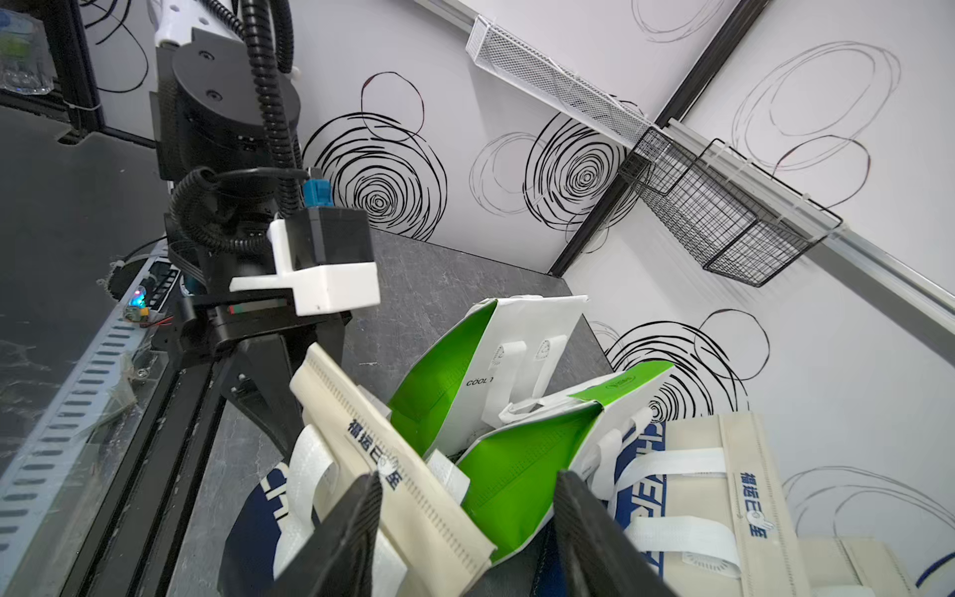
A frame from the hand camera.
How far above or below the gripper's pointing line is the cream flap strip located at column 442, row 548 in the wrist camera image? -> Should be 4.9 centimeters down.
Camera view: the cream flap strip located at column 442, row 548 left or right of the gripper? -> Left for the cream flap strip located at column 442, row 548.
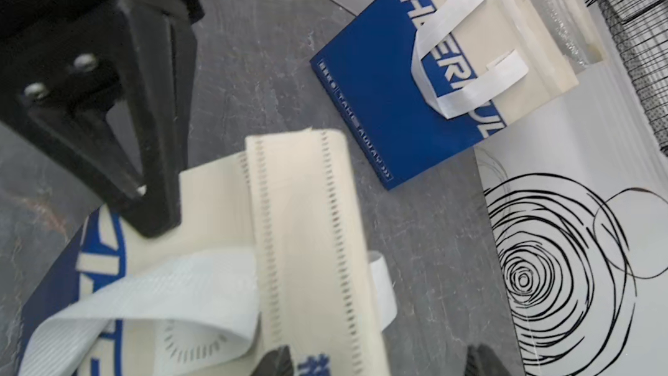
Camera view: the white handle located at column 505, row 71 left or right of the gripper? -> Right for the white handle located at column 505, row 71.
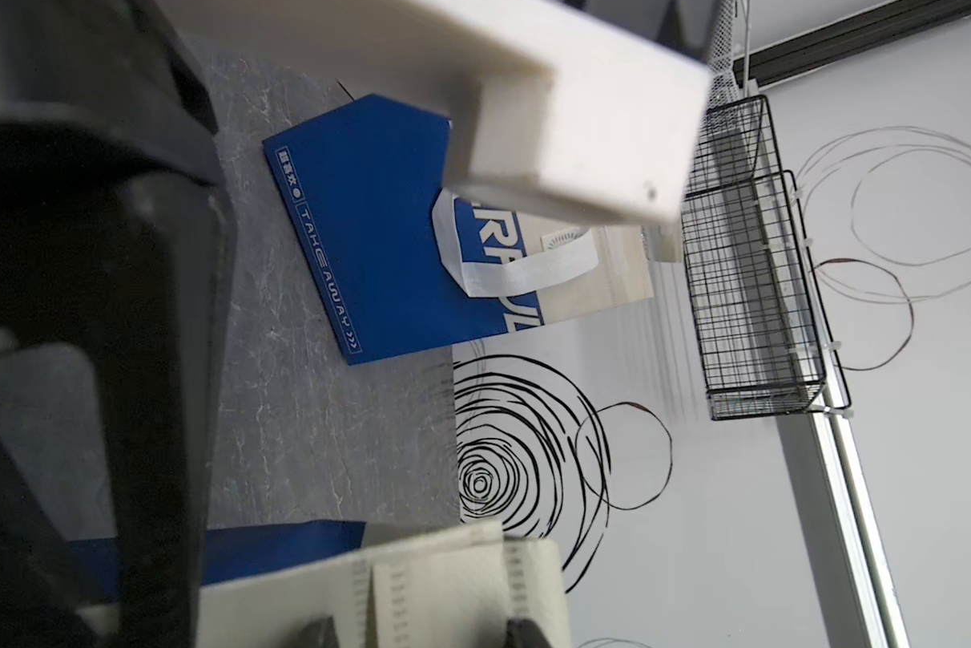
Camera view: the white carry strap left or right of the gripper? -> Right for the white carry strap.
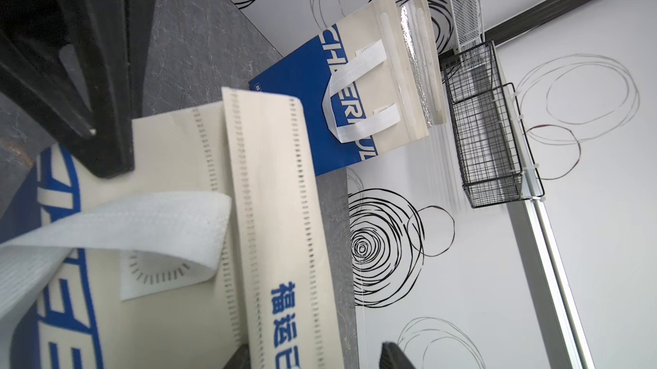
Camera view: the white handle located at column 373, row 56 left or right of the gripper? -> Right for the white handle located at column 373, row 56.
